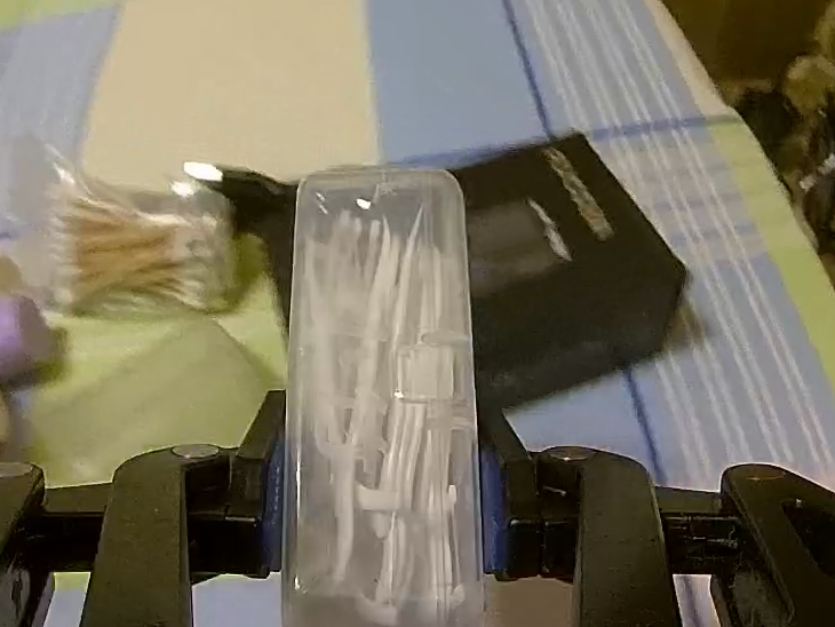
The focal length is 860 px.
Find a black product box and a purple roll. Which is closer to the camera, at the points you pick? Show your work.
Black product box: at (574, 284), depth ≈ 26.7 cm
Purple roll: at (2, 340), depth ≈ 30.1 cm
Comparison: 26.7 < 30.1
Closer to the camera: black product box
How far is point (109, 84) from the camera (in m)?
0.438
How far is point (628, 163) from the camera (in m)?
0.357
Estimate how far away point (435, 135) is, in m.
0.381
